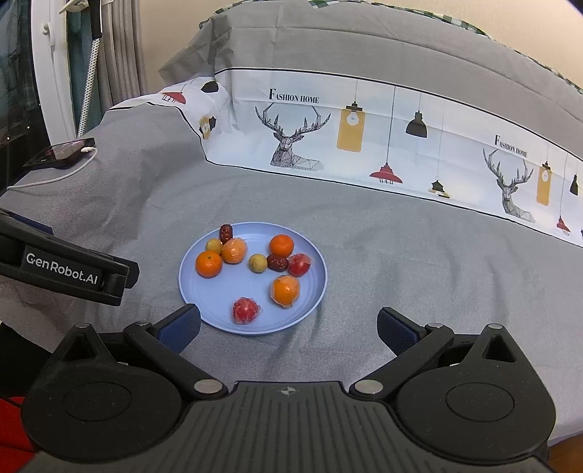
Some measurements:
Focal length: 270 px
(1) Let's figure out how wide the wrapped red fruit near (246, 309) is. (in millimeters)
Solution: 33 millimeters.
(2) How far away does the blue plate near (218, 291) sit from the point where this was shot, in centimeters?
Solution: 35.3 centimeters.
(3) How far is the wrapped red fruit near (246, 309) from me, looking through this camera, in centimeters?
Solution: 31.0 centimeters.
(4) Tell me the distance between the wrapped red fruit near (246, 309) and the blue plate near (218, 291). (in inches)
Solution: 2.5 inches.
